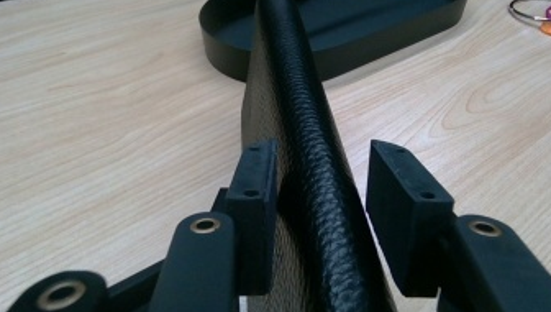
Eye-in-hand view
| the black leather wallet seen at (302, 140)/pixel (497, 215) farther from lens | pixel (497, 215) |
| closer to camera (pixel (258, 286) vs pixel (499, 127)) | pixel (258, 286) |
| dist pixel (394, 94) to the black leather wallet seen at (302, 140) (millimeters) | 190 |
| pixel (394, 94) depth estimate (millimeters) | 275 |
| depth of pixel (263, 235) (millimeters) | 77 |
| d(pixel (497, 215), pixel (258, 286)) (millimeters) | 170 |
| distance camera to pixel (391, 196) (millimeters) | 85 |
